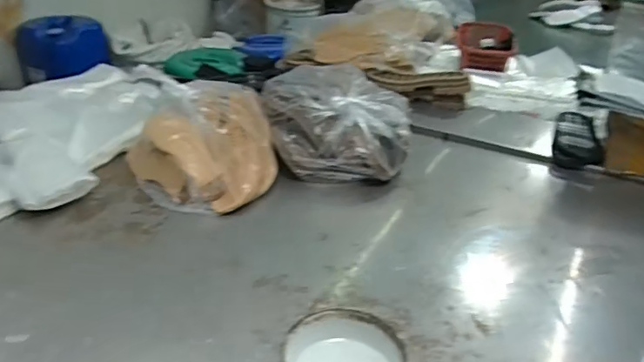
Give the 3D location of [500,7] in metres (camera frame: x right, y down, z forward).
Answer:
(0.629, -0.611, 1.932)

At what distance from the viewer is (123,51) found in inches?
76.38

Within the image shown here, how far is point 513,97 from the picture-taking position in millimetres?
1308

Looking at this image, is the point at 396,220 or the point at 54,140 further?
the point at 54,140

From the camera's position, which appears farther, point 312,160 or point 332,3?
point 332,3

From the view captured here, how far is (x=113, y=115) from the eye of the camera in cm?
121.5

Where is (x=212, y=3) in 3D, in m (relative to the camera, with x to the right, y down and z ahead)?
(-0.473, -0.766, 2.377)

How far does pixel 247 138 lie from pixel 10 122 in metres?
0.513

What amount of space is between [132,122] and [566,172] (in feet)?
2.981

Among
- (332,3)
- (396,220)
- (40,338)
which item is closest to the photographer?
(40,338)

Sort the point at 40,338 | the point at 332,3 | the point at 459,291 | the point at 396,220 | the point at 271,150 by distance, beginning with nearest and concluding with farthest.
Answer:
the point at 40,338, the point at 459,291, the point at 396,220, the point at 271,150, the point at 332,3

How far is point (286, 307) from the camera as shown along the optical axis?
0.799 metres

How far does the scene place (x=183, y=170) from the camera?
0.993 m

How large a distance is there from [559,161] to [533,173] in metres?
0.055

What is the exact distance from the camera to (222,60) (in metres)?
1.578

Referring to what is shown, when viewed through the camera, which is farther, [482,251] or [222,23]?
[222,23]

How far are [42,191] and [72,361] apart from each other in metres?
0.378

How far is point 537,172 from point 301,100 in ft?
1.603

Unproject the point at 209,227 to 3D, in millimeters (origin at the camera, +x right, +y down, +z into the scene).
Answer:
(-195, 80, 949)

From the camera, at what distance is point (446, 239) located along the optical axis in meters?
0.924

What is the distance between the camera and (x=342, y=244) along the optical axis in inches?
36.38

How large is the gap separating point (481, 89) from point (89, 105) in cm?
92.5

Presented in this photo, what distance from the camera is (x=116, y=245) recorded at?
0.906 metres
